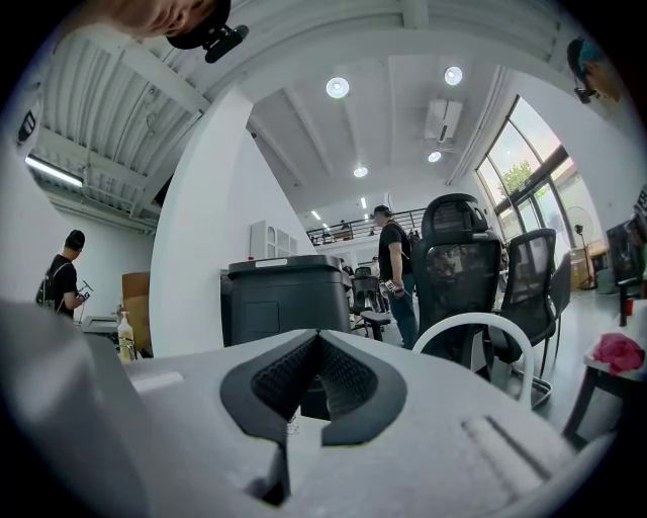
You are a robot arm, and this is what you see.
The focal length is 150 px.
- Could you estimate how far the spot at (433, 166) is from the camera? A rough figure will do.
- 430 centimeters.
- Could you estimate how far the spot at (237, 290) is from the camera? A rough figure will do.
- 60 centimeters.
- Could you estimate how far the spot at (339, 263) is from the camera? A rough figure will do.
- 63 centimeters.
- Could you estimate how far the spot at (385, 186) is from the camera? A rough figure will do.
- 510 centimeters.
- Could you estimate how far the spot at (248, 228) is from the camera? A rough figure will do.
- 192 centimeters.
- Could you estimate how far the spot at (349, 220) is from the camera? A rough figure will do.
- 597 centimeters.
